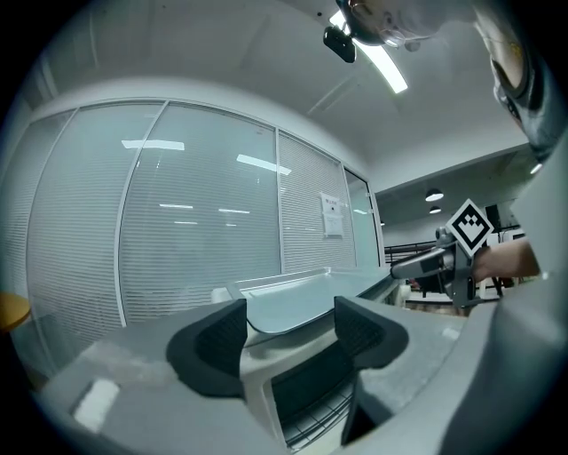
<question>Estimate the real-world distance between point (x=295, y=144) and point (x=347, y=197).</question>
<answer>About 0.94 metres, straight-line.</answer>
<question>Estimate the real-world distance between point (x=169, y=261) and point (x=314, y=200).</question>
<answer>About 1.27 metres, straight-line.</answer>
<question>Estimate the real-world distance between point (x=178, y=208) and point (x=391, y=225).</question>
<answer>About 4.69 metres, straight-line.</answer>
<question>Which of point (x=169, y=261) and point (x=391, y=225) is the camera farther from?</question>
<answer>Point (x=391, y=225) is further.</answer>
